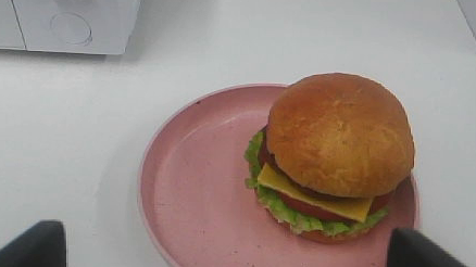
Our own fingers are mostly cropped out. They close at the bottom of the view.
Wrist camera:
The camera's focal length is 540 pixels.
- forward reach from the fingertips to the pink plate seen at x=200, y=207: 25.1 cm.
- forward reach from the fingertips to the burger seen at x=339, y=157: 20.5 cm.
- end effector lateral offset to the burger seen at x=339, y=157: 7.1 cm to the right.
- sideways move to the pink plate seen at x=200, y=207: 1.8 cm to the left.
